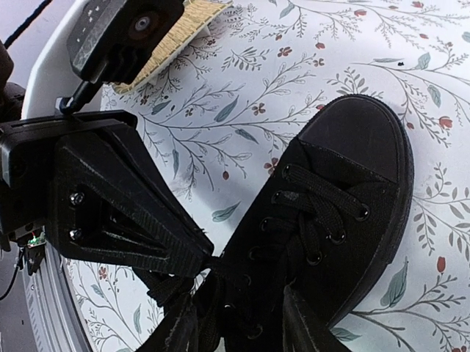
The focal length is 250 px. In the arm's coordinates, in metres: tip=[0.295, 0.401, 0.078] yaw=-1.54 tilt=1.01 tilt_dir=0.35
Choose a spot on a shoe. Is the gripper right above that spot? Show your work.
Shoe: pixel (320, 231)
Spot straight below the gripper: (256, 301)
Gap right in the image ≈ 0.033 m
Gap up in the image ≈ 0.031 m
Image right, in the arm's axes = (cos(yaw), sin(yaw)) = (cos(-1.54), sin(-1.54)) = (0.031, -1.000)
Image up, in the arm's axes = (-sin(yaw), cos(yaw)) = (1.000, 0.031)
Move = gap right · image right + gap up · image up = 0.033 · (0.031, -1.000) + 0.031 · (1.000, 0.031) = (0.032, -0.032) m
Goal = tip + move = (0.295, 0.401) + (0.032, -0.032) = (0.327, 0.369) m
Distance to move = √(0.032² + (-0.032)²) = 0.045 m
Lined up (within 0.02 m)? 0.045 ≥ 0.02, so no
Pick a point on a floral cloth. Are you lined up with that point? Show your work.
Floral cloth: pixel (221, 115)
Spot straight below the gripper: (256, 301)
Gap right in the image ≈ -0.047 m
Gap up in the image ≈ 0.170 m
Image right, in the arm's axes = (cos(yaw), sin(yaw)) = (cos(-1.54), sin(-1.54)) = (0.031, -1.000)
Image up, in the arm's axes = (-sin(yaw), cos(yaw)) = (1.000, 0.031)
Move = gap right · image right + gap up · image up = -0.047 · (0.031, -1.000) + 0.170 · (1.000, 0.031) = (0.169, 0.052) m
Goal = tip + move = (0.295, 0.401) + (0.169, 0.052) = (0.464, 0.453) m
Distance to move = √(0.169² + 0.052²) = 0.177 m
Lined up (within 0.02 m)? 0.177 ≥ 0.02, so no
